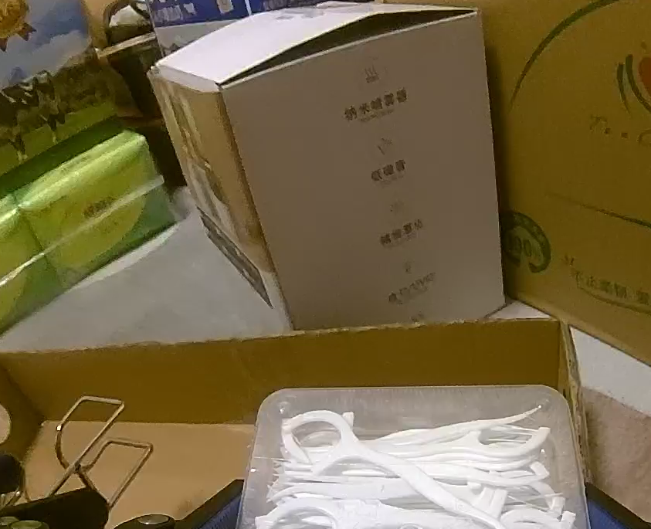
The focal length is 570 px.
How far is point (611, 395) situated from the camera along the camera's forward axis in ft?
0.851

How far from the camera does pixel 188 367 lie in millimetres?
284

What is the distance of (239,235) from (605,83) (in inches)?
6.87

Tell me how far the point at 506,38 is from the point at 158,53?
1.307ft

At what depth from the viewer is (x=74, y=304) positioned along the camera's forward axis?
0.471 metres

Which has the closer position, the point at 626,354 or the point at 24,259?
the point at 626,354

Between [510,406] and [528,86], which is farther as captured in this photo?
[528,86]

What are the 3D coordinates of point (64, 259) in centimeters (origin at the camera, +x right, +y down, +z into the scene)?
(-23.7, -1.2, 48.8)

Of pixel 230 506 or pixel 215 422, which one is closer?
pixel 230 506

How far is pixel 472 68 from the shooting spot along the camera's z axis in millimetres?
257

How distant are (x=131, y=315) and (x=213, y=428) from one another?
0.541ft

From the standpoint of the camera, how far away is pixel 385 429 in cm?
12.7

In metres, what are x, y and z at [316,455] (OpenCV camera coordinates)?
(-0.003, 0.042, 0.123)

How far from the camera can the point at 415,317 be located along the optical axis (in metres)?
0.300

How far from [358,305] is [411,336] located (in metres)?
0.044

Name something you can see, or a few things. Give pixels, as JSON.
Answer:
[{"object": "clear floss-pick box", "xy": [411, 498]}]

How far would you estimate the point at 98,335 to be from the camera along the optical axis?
422 millimetres

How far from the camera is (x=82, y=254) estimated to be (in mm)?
497
